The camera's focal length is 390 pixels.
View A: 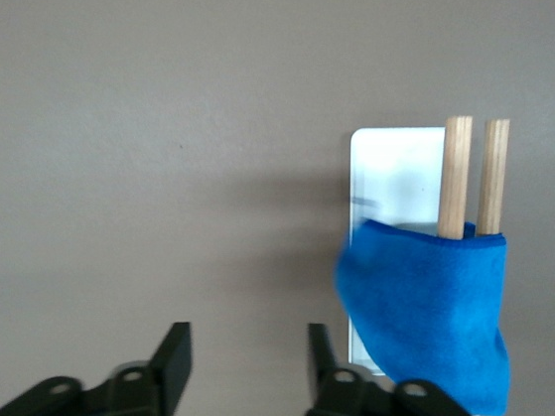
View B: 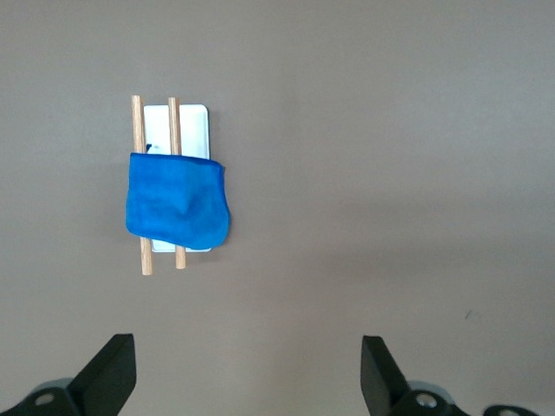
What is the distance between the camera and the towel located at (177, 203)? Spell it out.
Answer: fifty-four centimetres
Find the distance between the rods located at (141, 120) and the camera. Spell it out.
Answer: fifty centimetres
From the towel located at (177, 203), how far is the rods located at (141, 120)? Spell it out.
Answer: twelve centimetres
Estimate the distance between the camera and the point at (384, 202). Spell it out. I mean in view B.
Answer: sixty-five centimetres
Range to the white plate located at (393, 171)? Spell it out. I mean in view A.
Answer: thirty-six centimetres
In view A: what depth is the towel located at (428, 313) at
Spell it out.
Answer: twenty-five centimetres
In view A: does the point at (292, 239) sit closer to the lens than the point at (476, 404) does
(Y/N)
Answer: N
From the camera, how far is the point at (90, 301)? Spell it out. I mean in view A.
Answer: thirty-seven centimetres
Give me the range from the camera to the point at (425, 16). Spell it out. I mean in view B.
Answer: sixty-two centimetres
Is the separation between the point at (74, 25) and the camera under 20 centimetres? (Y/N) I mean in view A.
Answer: N
